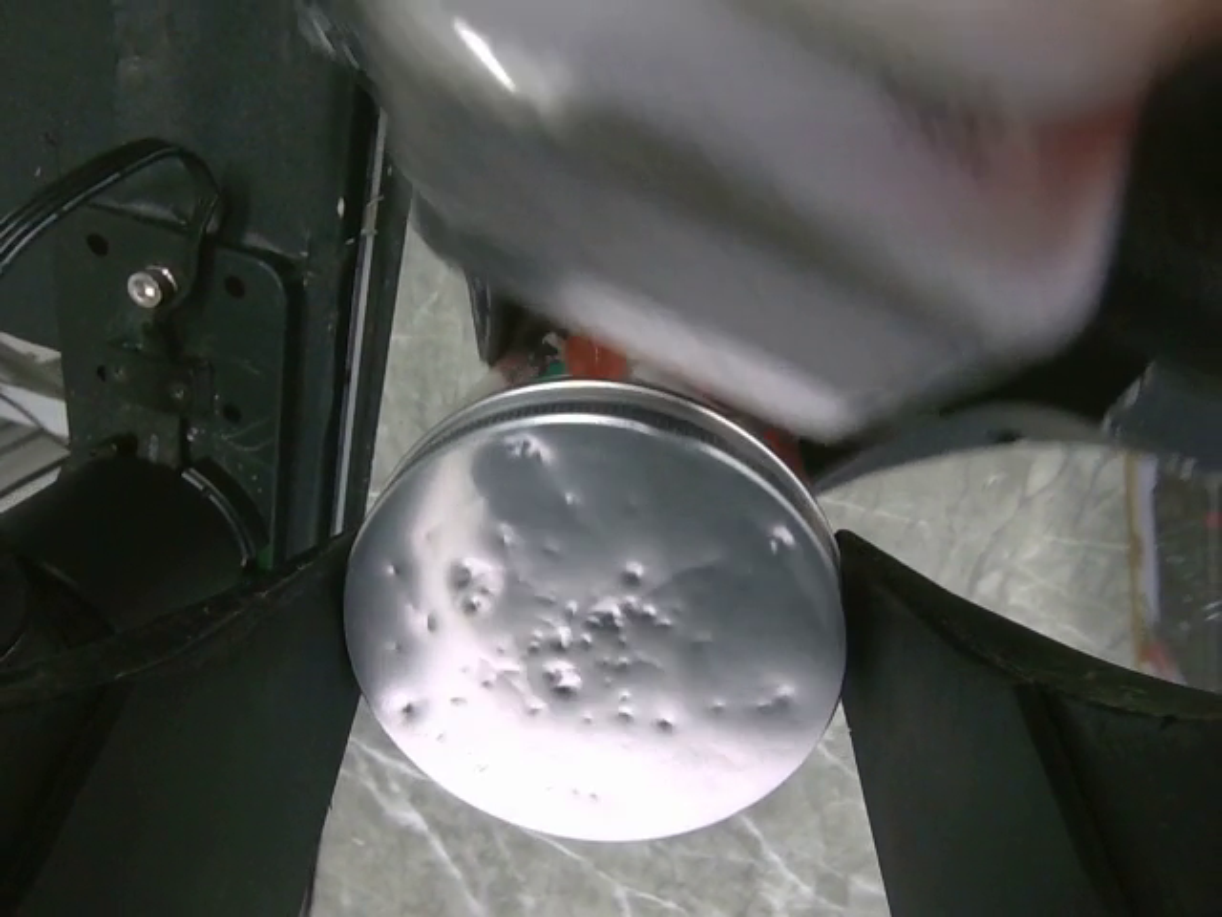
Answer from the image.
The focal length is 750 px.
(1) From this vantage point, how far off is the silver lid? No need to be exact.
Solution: roughly 0.12 m
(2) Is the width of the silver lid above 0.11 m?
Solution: no
